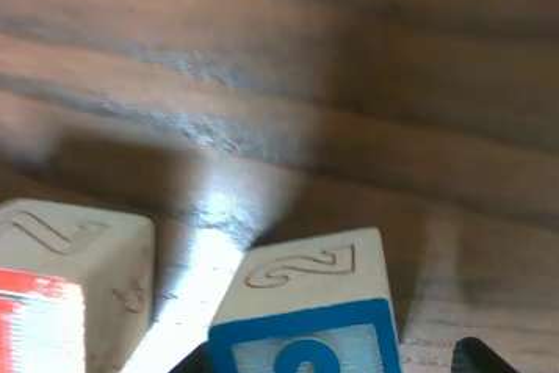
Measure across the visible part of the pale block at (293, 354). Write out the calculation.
Physical size ≈ 2.9 cm
Edge pixels: (215, 367), (395, 338)
Size in pixels = √((395 − 215)² + (367 − 338)²) = 182 px
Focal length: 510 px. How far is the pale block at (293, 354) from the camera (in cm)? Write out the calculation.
Distance from the camera = focal length × physical size / size in pixels = 510 × 2.9 / 182 = 8.1 cm
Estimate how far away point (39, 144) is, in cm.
10.4
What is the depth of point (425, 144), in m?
0.10
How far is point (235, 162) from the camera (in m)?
0.10
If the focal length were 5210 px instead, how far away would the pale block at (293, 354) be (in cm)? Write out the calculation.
Distance from the camera = focal length × physical size / size in pixels = 5210 × 2.9 / 182 = 83.0 cm
